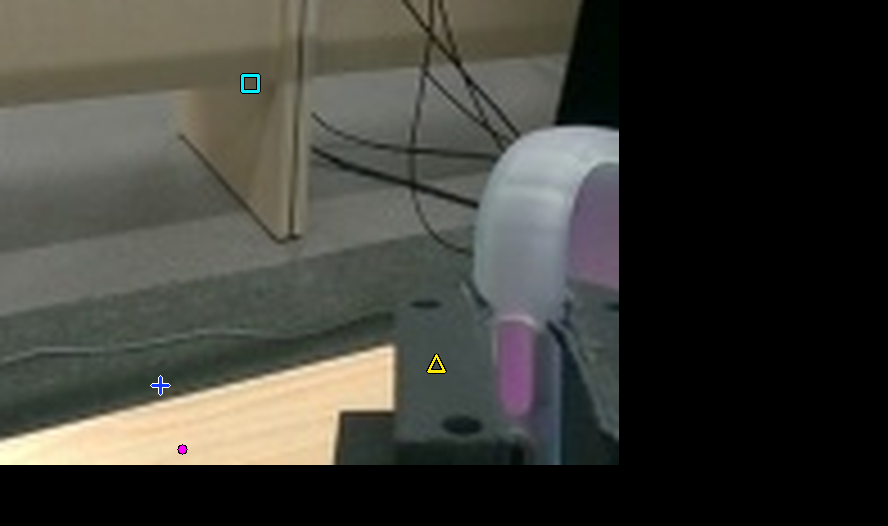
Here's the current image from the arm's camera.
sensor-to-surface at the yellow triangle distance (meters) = 0.09
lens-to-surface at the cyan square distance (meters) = 1.75
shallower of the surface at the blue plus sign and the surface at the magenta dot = surface at the magenta dot
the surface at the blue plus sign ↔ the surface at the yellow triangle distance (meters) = 1.46
